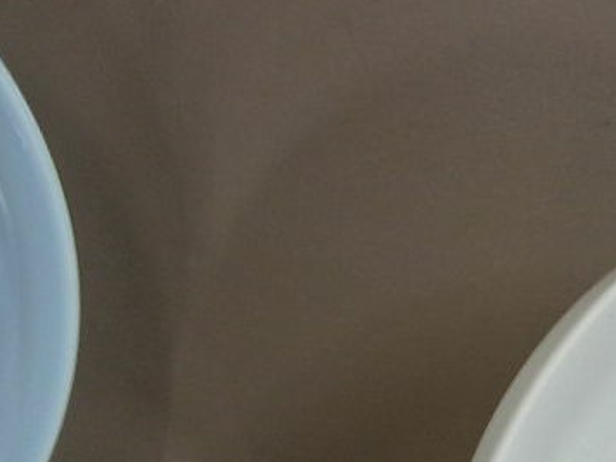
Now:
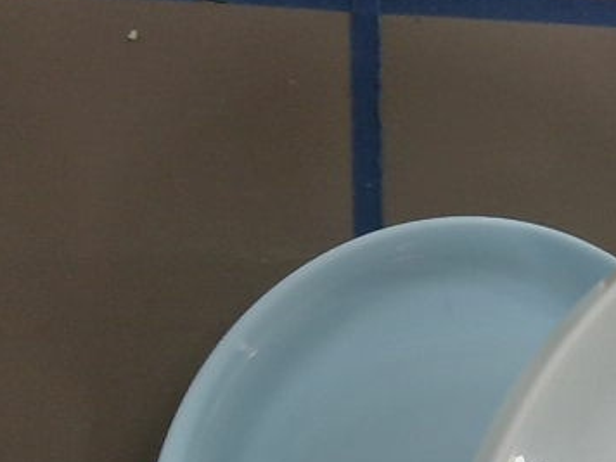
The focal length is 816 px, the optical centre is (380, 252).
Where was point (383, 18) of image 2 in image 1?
out of view
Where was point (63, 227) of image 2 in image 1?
out of view
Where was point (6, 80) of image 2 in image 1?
out of view
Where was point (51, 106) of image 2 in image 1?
out of view
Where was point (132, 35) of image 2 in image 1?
out of view
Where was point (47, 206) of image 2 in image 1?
out of view
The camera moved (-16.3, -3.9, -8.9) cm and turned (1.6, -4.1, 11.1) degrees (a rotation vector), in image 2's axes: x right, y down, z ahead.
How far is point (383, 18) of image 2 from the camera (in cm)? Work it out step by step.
Same point in image 1: out of view, so can't triangulate
Estimated depth ≈ 24.9 cm
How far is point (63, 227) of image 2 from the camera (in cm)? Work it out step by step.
Same point in image 1: out of view, so can't triangulate
Estimated depth ≈ 22.9 cm
